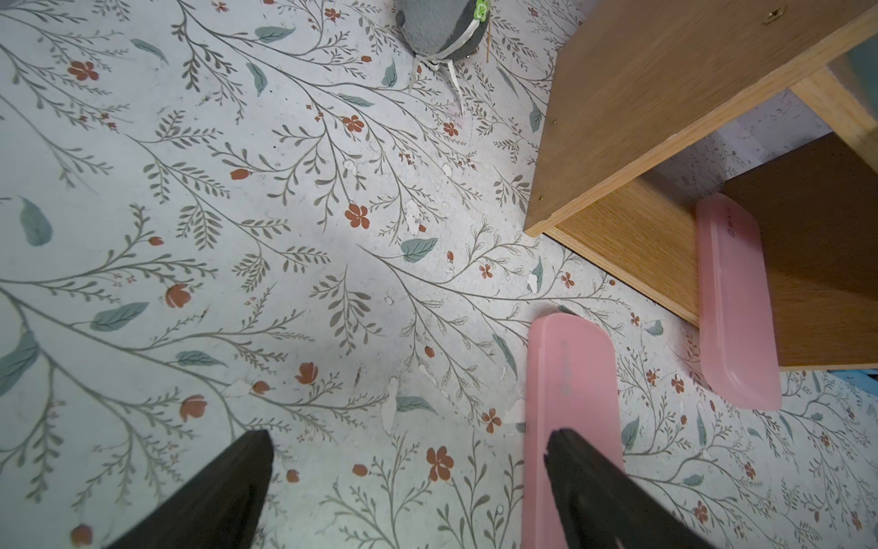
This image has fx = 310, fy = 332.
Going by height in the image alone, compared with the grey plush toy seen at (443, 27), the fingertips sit lower.
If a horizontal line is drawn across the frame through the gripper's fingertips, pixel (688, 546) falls below it.
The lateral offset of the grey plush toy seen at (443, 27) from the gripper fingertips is 0.8 in right.
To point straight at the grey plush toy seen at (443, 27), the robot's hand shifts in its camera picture up.
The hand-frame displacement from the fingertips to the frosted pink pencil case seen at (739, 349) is 11.2 in right, 3.6 in down and 5.9 in forward.
